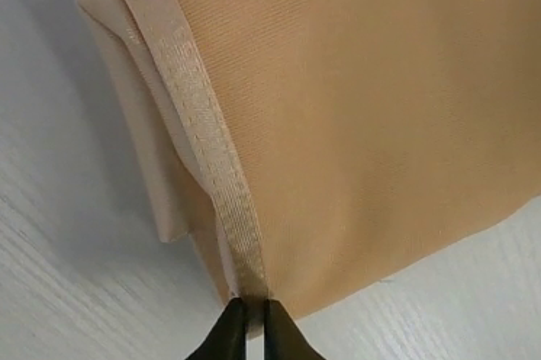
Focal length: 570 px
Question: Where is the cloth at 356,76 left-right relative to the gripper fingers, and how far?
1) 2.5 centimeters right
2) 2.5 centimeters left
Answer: 1

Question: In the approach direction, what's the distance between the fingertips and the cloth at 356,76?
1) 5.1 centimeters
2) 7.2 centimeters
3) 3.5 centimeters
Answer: 3

